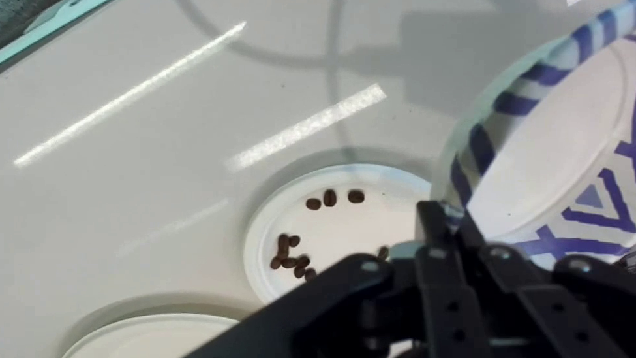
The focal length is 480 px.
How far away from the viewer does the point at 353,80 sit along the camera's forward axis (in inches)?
10.28

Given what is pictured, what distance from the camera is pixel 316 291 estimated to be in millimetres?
110

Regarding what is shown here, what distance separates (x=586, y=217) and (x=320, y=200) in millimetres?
151

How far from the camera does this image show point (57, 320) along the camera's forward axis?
366 mm

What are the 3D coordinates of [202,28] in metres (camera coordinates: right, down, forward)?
(-0.058, -0.076, 0.249)

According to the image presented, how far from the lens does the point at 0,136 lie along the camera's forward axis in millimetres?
285

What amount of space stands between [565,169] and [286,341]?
0.190 m

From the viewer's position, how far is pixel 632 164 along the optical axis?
0.704ft

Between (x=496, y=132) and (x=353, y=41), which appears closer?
(x=496, y=132)

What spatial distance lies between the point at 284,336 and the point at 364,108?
191 mm

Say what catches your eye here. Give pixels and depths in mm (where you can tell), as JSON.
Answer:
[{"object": "counter", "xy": [93, 225], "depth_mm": 318}, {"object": "plate", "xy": [349, 231], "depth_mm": 316}, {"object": "bowl", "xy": [589, 127]}, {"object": "beans", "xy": [286, 261], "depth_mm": 329}]

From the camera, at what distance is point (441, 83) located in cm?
26.0

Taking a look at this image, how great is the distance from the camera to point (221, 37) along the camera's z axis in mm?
251

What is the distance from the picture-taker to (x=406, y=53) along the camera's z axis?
9.95 inches

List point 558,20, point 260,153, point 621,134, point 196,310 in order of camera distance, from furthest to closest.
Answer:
1. point 196,310
2. point 260,153
3. point 558,20
4. point 621,134

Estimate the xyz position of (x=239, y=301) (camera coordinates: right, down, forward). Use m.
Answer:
(-0.057, 0.090, 0.354)

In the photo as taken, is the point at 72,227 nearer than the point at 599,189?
No

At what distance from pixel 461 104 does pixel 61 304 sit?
310mm
